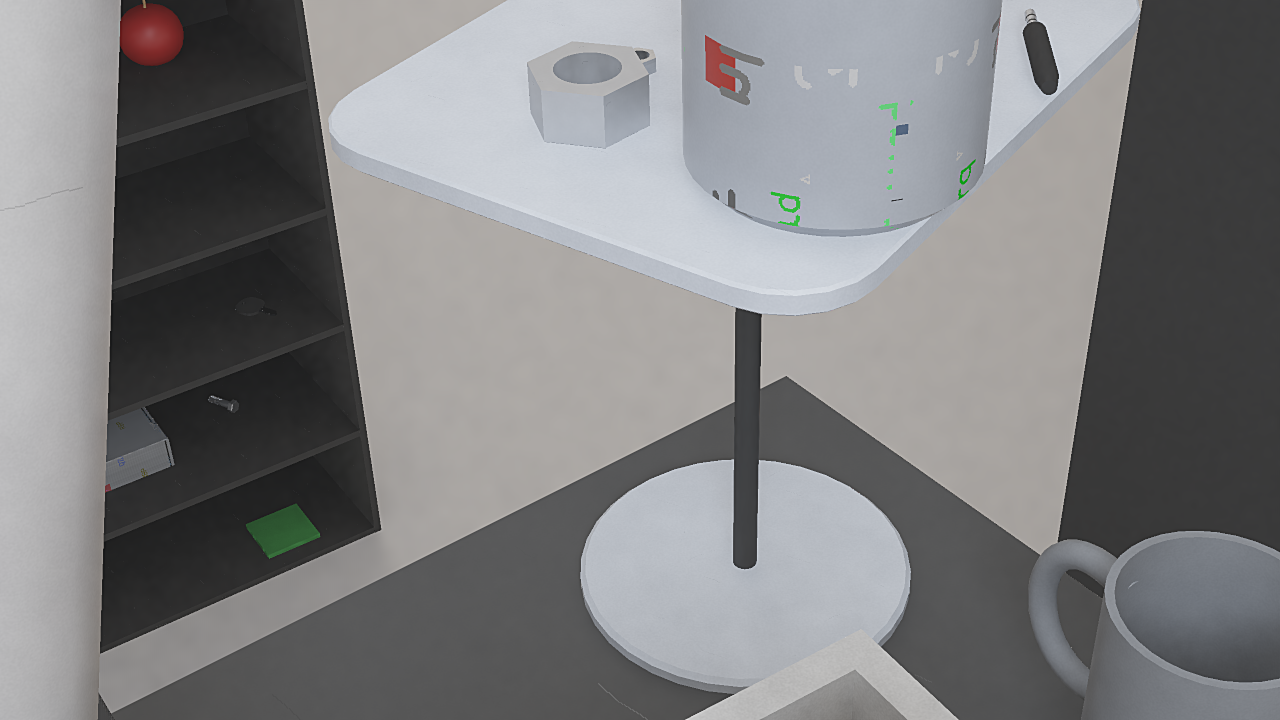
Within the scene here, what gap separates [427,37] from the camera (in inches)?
116.83

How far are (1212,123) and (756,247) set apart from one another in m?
0.458

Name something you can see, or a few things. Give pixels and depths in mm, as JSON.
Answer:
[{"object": "plug", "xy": [1040, 54], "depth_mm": 532}, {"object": "nut", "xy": [589, 94], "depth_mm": 497}]

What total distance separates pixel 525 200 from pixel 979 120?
0.125m

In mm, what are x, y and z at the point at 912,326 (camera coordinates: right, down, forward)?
(350, -43, 2252)

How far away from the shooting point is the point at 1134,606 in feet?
1.887

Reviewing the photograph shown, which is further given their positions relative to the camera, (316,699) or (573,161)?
(316,699)

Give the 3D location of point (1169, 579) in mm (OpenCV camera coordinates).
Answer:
(174, 72, 574)

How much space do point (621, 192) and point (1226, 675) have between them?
0.905 feet

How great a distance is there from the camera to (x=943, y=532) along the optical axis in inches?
27.71

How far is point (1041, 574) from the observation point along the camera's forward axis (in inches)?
23.46

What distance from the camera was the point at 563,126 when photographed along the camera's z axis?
0.505 metres

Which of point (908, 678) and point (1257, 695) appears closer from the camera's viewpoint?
point (908, 678)

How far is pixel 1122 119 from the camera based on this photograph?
2679 millimetres

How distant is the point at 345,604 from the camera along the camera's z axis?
67.9cm

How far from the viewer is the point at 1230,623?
22.83 inches

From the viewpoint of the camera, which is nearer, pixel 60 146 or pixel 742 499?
pixel 60 146

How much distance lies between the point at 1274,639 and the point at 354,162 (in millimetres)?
330
